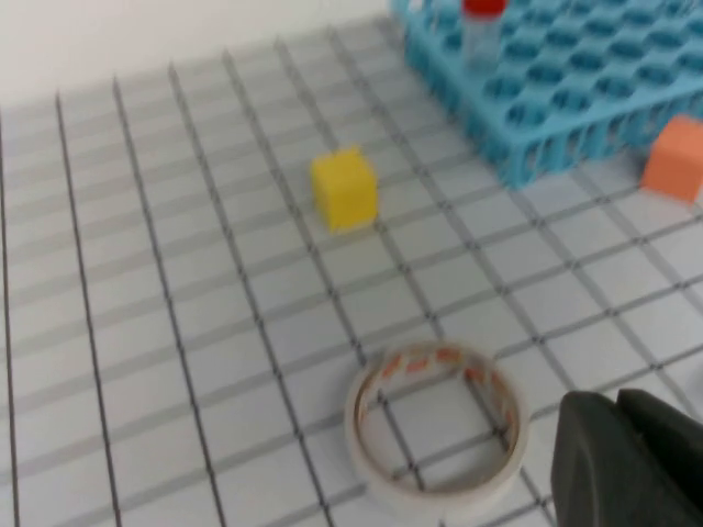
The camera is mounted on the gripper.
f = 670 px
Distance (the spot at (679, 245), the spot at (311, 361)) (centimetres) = 25.6
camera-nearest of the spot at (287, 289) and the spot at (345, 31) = spot at (287, 289)
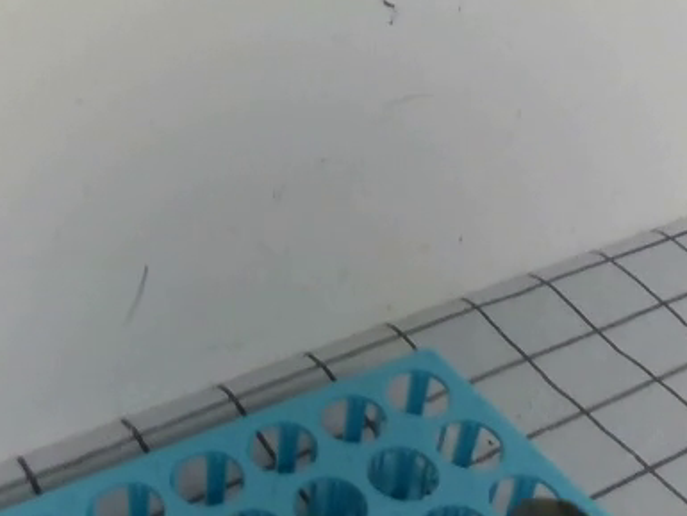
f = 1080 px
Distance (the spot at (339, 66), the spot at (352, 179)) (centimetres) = 5.8
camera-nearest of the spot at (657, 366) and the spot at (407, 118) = spot at (407, 118)
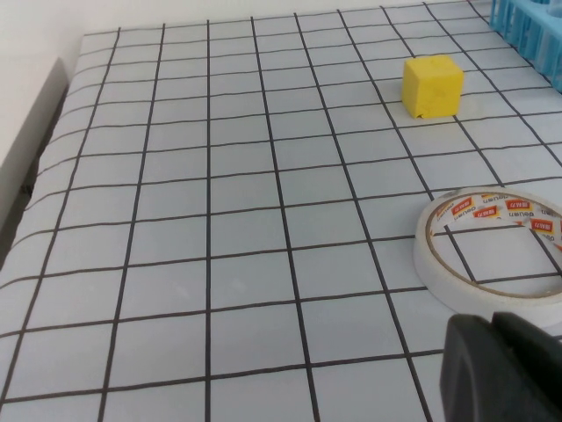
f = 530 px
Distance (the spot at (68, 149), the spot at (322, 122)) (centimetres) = 20.9
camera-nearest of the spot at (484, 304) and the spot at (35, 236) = spot at (484, 304)
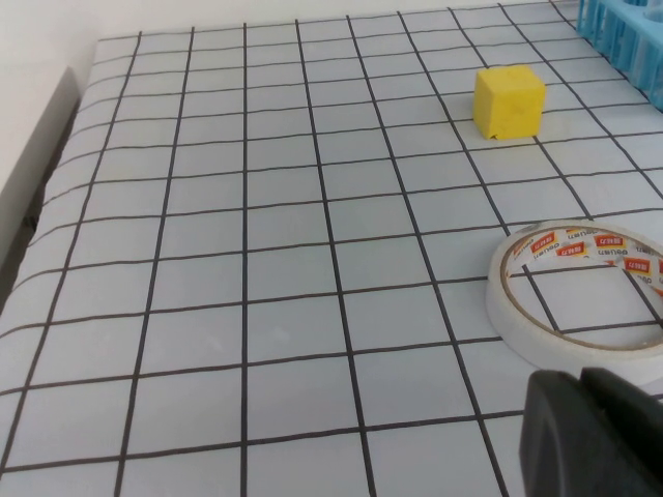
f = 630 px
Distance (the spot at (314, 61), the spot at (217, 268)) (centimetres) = 28.1
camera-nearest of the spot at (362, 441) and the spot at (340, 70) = spot at (362, 441)
